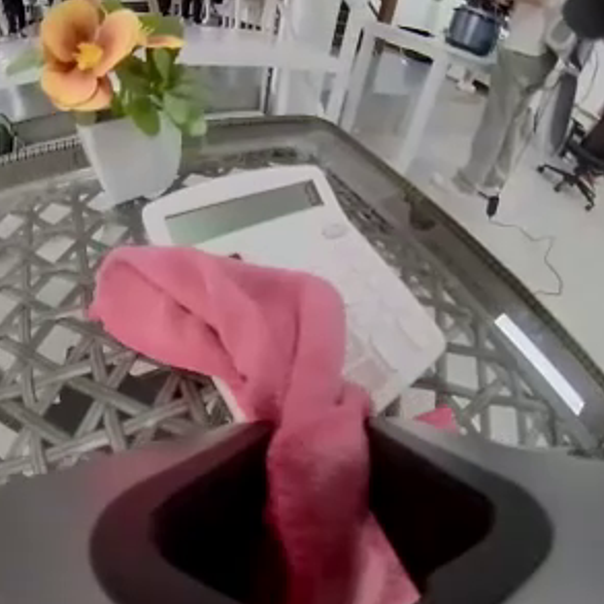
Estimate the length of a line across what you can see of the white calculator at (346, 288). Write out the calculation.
Physical span ≈ 16.1 cm
Edge pixels: (203, 182), (438, 356)
Span in the image = √((438 - 203)² + (356 - 182)²) = 292 px
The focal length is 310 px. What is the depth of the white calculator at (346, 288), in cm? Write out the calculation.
Distance from the camera = focal length × physical span / span in the image = 310 × 16.1 / 292 = 17.1 cm
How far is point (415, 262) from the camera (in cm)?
24.1
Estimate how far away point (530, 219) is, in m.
1.858
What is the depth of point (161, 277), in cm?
11.8
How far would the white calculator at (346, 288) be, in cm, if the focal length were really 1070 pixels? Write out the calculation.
Distance from the camera = focal length × physical span / span in the image = 1070 × 16.1 / 292 = 59.0 cm
